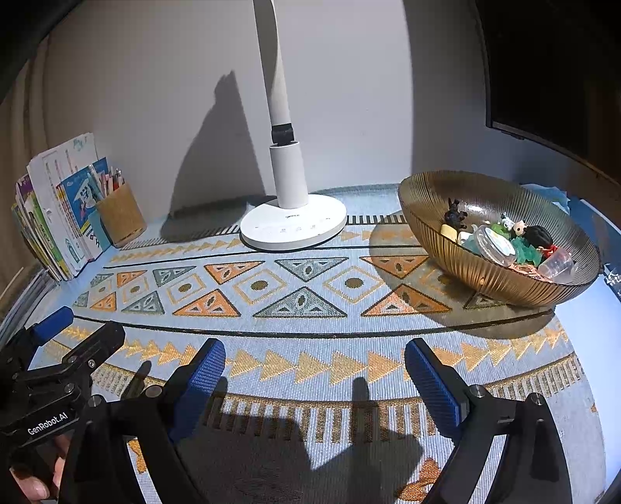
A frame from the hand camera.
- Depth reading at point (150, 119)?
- 32.1 cm.
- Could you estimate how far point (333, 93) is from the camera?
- 30.1 cm.
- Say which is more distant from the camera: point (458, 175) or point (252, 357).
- Point (458, 175).
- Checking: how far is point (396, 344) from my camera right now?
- 17.6 cm.
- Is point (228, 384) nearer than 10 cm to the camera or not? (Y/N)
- N.
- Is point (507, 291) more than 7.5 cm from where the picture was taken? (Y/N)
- Y.
